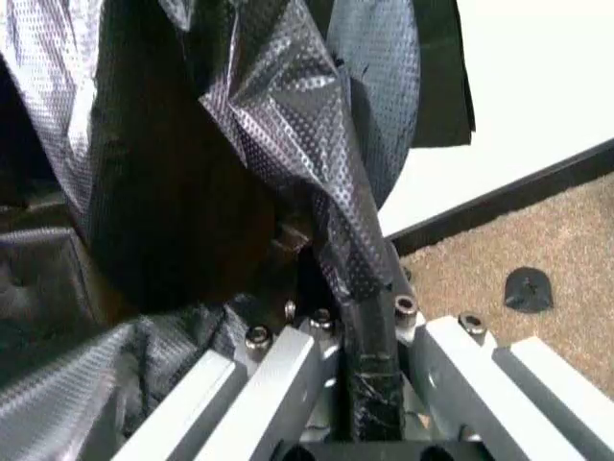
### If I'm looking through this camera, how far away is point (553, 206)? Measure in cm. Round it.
53 centimetres

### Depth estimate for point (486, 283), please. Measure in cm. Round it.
53 centimetres

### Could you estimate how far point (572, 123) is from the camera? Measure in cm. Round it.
46 centimetres

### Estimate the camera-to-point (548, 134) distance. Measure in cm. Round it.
47 centimetres

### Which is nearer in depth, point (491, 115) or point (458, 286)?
point (491, 115)

